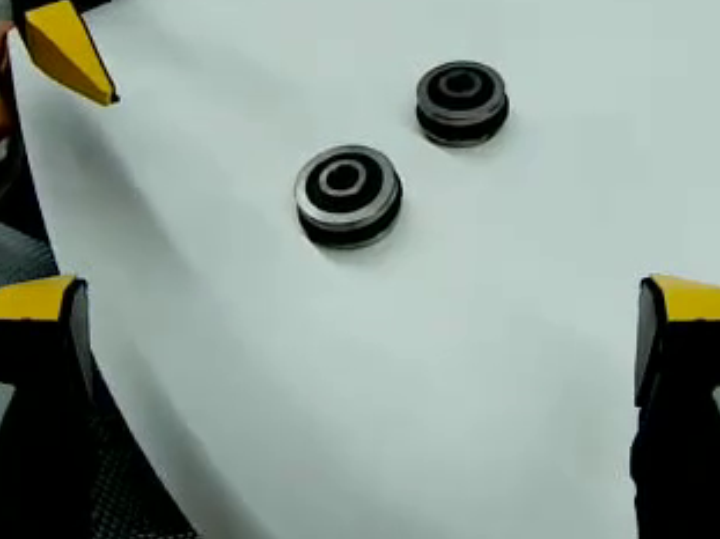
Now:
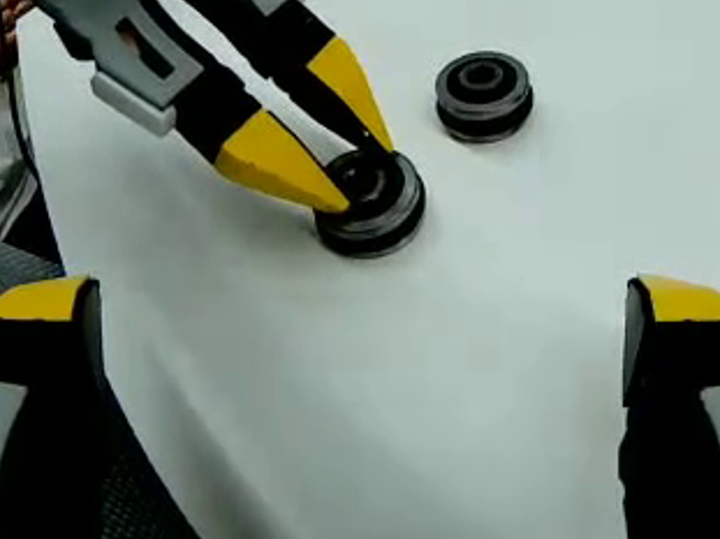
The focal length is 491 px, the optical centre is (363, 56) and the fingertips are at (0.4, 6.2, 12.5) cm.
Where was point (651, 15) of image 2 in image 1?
[628, 33]
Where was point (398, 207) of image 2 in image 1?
[377, 203]
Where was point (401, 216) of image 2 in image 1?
[379, 211]
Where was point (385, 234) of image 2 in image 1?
[363, 228]
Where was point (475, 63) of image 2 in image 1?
[455, 72]
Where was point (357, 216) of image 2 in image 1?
[337, 209]
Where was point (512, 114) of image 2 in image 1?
[489, 121]
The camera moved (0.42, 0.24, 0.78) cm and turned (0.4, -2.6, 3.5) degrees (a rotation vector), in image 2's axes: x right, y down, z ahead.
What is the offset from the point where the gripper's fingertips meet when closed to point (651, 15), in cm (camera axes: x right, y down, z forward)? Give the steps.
Match in image 1: (628, 33)
Lens distortion: too large to triangulate
Depth by eye ≈ 24.1 cm
Right of the camera ≈ 16.2 cm
Down from the camera ≈ -2.3 cm
Offset = (right, down, depth) - fingertips = (16.2, -2.3, 24.1) - (0.4, 6.2, 12.5) = (15.8, -8.5, 11.6) cm
Between the fingers? no
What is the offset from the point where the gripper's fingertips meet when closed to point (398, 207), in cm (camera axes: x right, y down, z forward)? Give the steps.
Match in image 1: (377, 203)
Lens distortion: too large to triangulate
Depth by eye ≈ 16.5 cm
Right of the camera ≈ 1.2 cm
Down from the camera ≈ 5.3 cm
Offset = (right, down, depth) - fingertips = (1.2, 5.3, 16.5) - (0.4, 6.2, 12.5) = (0.8, -0.9, 4.0) cm
Between the fingers? no
